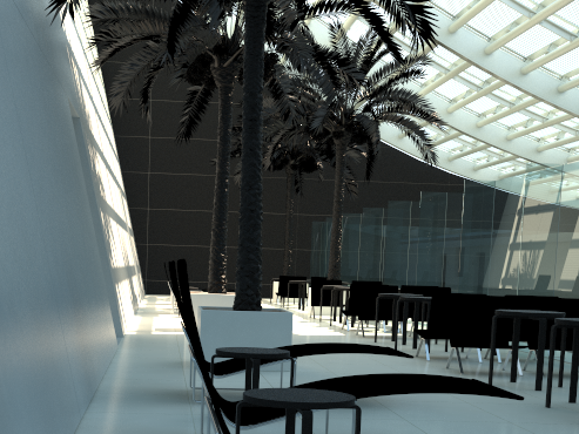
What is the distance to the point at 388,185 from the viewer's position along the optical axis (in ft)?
122

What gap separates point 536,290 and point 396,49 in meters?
3.85

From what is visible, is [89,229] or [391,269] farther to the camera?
[391,269]

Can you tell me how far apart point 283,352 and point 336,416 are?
75cm

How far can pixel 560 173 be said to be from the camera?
14471mm

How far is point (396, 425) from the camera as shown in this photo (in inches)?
296

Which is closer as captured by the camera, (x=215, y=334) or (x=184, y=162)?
(x=215, y=334)

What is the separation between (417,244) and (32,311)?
55.5 ft

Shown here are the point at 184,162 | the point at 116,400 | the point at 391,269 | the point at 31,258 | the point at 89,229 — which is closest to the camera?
the point at 31,258

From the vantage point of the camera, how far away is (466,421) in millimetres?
7853

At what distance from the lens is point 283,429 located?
7.06m

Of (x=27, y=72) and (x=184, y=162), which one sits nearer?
(x=27, y=72)

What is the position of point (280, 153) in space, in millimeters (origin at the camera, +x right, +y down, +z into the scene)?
(-318, -1955, 32940)

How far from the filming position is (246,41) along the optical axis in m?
11.8

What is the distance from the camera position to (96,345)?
9833 millimetres

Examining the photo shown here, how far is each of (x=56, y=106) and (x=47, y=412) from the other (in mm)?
6148

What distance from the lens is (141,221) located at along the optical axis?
1415 inches

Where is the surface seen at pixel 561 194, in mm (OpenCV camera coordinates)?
(3680, -274, 14418)

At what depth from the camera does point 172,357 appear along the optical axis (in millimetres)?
12273

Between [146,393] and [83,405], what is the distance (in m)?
1.30

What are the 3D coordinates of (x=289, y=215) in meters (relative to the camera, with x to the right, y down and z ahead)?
(-0.01, -0.03, 33.41)

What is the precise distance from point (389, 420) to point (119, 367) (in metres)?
4.01

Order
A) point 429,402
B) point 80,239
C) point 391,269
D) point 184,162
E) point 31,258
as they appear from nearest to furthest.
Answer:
point 31,258
point 429,402
point 80,239
point 391,269
point 184,162
